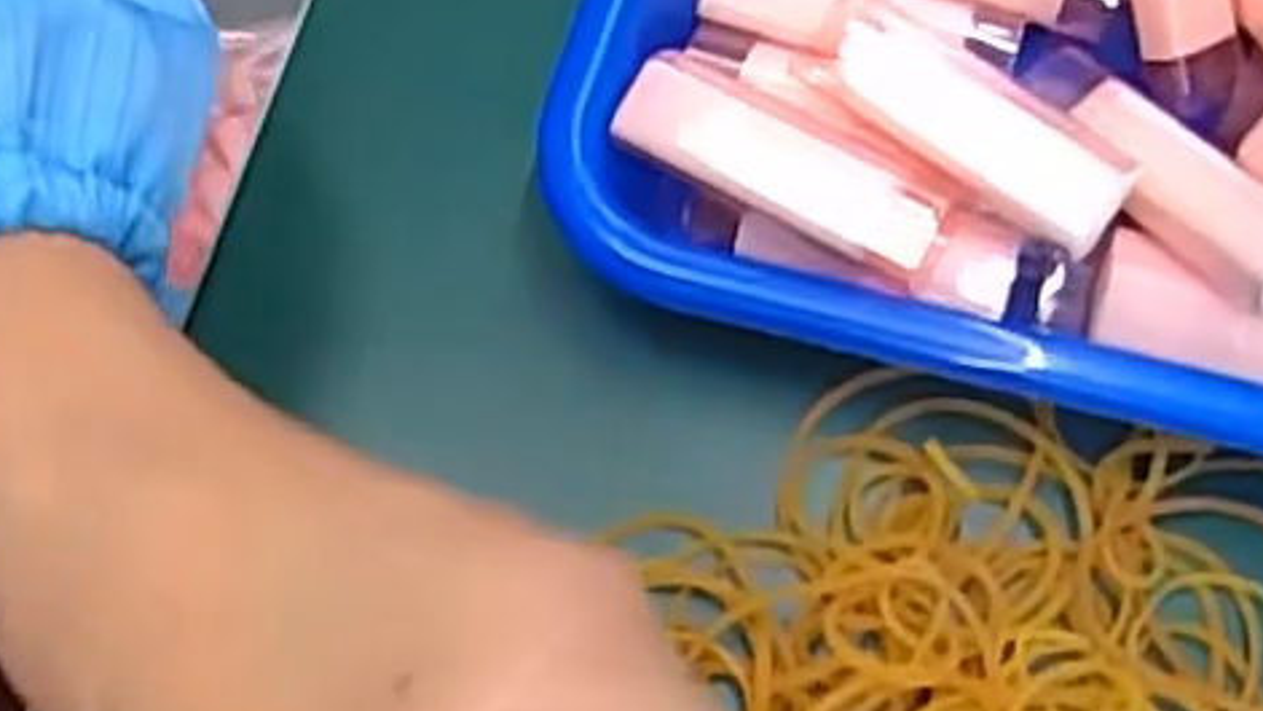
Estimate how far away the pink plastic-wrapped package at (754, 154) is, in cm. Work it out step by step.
Endpoints: (627, 88), (933, 245)
True size ≈ 6.0 cm
Apparent size = √((933 - 627)² + (245 - 88)²) = 344 px
Focal length ≈ 1710 px
Distance = focal length · true size / apparent size = 1710 · 6.0 / 344 = 29.8 cm
